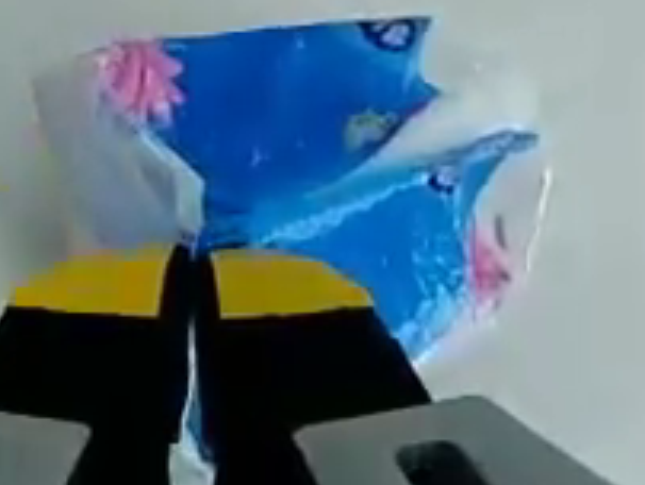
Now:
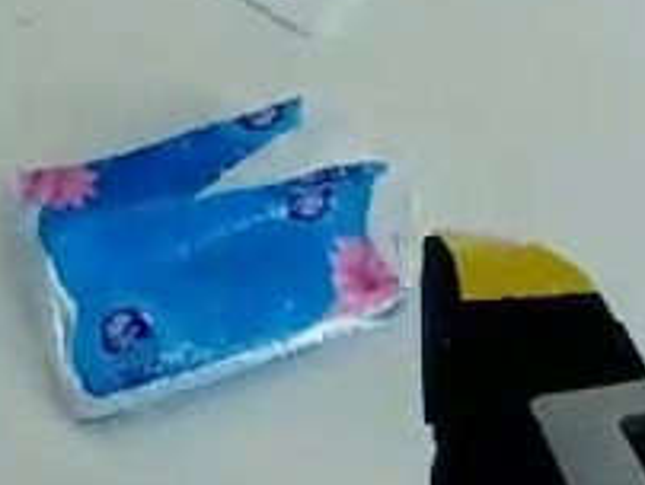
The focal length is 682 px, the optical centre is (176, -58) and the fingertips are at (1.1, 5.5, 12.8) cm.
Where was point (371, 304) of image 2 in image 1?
[480, 301]
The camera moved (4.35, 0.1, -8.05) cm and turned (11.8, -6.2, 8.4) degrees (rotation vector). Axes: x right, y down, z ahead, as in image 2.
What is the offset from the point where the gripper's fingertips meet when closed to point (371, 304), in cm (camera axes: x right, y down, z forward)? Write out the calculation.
Match in image 1: (480, 301)
Lens distortion: too large to triangulate
Depth by eye ~ 22.1 cm
Right of the camera ~ 7.3 cm
Down from the camera ~ 13.6 cm
From the fingertips = (right, down, depth) - fingertips = (7.3, 13.6, 22.1) - (1.1, 5.5, 12.8) = (6.2, 8.1, 9.3) cm
Between the fingers? no
